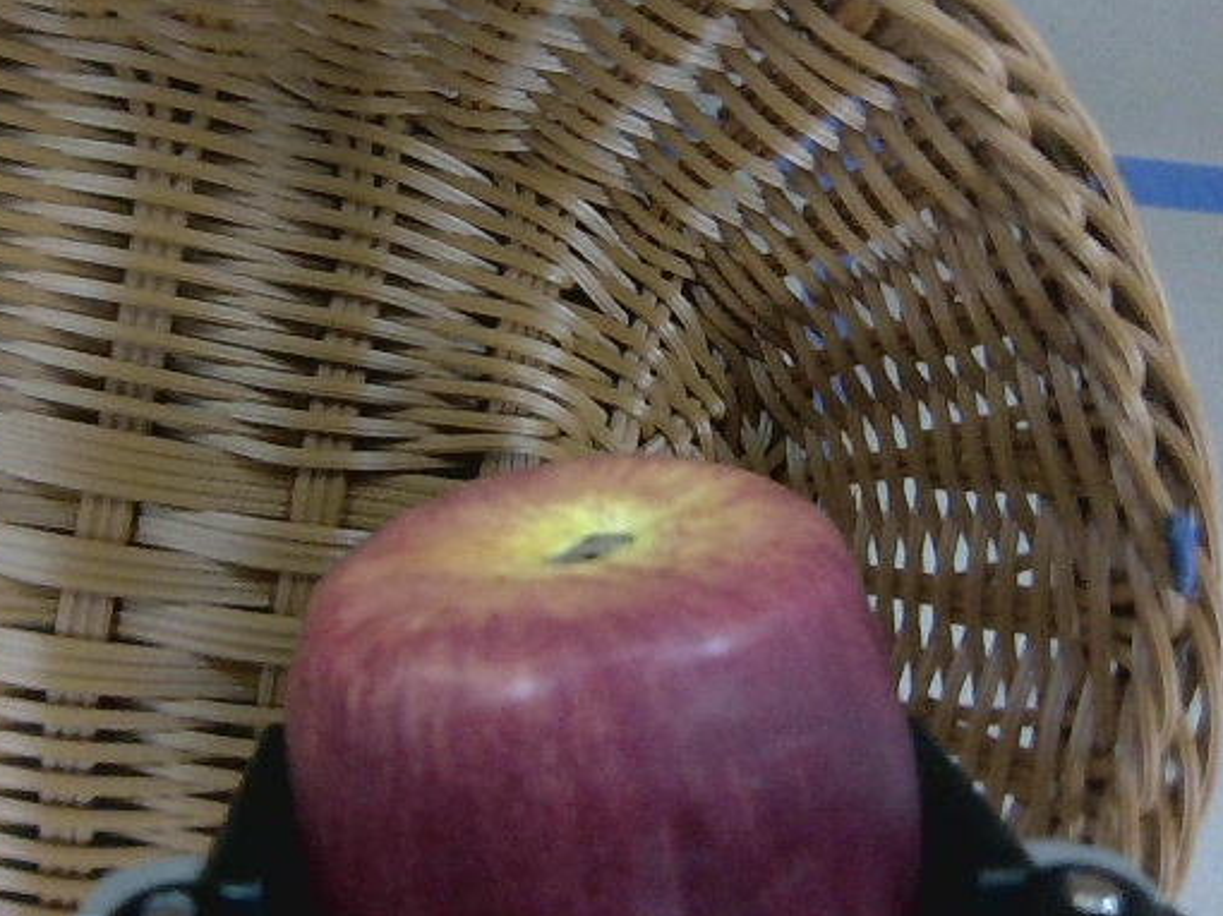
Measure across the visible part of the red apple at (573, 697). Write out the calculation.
Physical size ≈ 7.3 cm
Edges: (288, 697), (895, 697)
Size in the image = 895 - 288 = 607 px
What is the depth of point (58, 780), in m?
0.183
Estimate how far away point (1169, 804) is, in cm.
15.9
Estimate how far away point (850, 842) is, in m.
0.124
